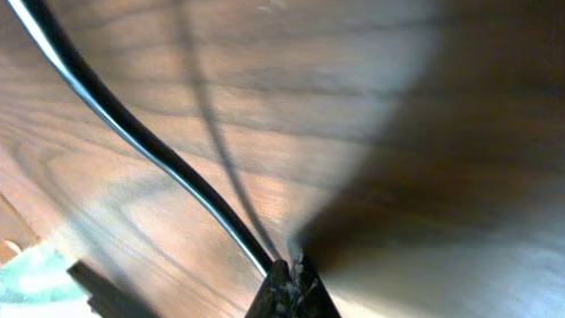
Operator: What's the straight distance from the spot at x=277, y=186 over to the spot at x=303, y=235? I need it in cm. Use a full sentence.
Robot: A straight line from the spot at x=277, y=186 to the spot at x=303, y=235 would be 1.4 centimetres long.
Operator: Depth to the spot at x=389, y=278, please. I need it in cm. Use a full sentence.
Robot: Looking through the camera, the spot at x=389, y=278 is about 7.3 centimetres away.
Operator: Measure the spot at x=278, y=97 to the spot at x=163, y=205, straight line. I need it in cm. Use a full sentence.
Robot: The Euclidean distance from the spot at x=278, y=97 to the spot at x=163, y=205 measures 9.6 centimetres.
